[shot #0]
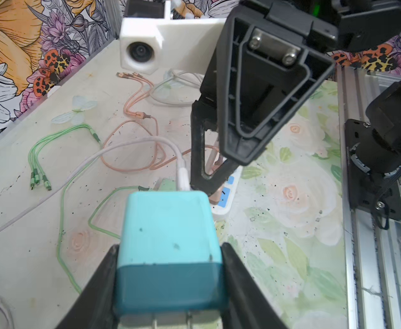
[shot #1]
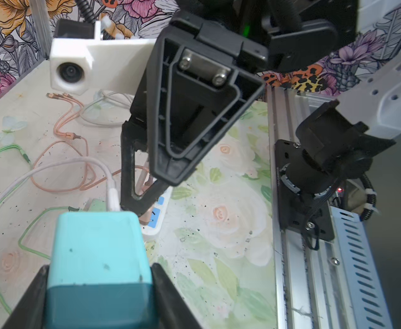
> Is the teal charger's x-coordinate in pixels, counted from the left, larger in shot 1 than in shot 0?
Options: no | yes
no
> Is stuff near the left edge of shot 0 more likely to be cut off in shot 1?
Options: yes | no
yes
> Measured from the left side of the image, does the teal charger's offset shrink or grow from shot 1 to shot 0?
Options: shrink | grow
grow
